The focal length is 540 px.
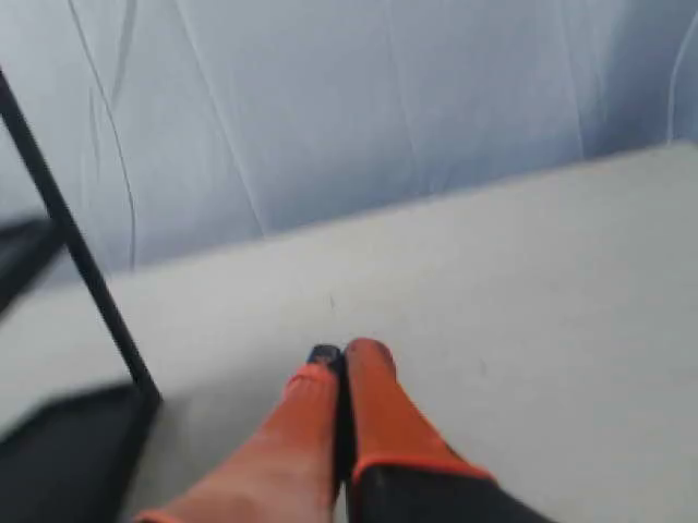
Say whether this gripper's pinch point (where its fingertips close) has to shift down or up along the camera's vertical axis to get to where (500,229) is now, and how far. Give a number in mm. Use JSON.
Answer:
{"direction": "up", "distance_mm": 42}

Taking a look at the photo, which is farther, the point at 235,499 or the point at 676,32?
the point at 676,32

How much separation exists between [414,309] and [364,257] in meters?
0.118

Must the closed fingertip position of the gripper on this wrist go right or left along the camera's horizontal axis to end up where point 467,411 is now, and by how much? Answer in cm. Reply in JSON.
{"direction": "right", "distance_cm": 8.1}

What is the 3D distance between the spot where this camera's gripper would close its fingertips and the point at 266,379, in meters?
0.343

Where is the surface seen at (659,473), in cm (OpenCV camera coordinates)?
(16.9, 12.7, 29.3)

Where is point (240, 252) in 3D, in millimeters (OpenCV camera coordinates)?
(-133, 17, 670)

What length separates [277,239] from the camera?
2.209ft

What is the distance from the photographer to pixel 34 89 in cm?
66.3

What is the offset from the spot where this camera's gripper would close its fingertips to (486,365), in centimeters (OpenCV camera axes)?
(10.3, 6.1, 27.4)

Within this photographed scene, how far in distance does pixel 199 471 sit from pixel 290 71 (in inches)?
17.88

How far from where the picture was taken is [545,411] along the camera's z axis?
0.347m

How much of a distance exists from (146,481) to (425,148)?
485mm

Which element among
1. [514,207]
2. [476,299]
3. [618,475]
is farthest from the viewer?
[514,207]

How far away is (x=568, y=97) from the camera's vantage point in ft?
2.160

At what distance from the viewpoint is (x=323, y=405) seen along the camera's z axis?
9.0cm

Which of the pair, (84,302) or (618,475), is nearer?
(618,475)

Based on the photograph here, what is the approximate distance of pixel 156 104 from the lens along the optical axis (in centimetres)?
66.8

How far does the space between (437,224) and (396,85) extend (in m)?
0.184

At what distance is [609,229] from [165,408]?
0.428 m

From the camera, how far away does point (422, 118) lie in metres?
0.672

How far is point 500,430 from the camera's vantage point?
1.125 ft

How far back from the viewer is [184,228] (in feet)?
2.450

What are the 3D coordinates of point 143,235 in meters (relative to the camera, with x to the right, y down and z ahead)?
(-0.284, -0.004, 0.753)

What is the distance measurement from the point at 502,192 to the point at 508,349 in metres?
0.271

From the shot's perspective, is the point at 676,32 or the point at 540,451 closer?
the point at 540,451

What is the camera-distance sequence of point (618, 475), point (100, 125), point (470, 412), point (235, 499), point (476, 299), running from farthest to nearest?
point (100, 125), point (476, 299), point (470, 412), point (618, 475), point (235, 499)
